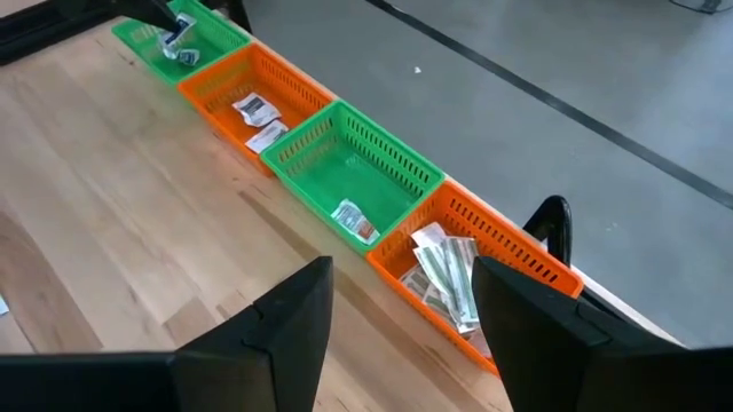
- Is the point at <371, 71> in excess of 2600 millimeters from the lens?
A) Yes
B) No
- B) No
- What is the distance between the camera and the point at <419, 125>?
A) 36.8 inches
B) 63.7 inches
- B) 63.7 inches
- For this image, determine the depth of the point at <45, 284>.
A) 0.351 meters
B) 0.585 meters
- A) 0.351 meters
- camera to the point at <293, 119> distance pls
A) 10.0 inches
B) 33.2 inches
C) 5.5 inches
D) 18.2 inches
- D) 18.2 inches
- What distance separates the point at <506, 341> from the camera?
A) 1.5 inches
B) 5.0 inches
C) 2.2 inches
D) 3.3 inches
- D) 3.3 inches
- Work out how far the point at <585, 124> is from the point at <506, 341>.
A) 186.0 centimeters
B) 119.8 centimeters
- A) 186.0 centimeters
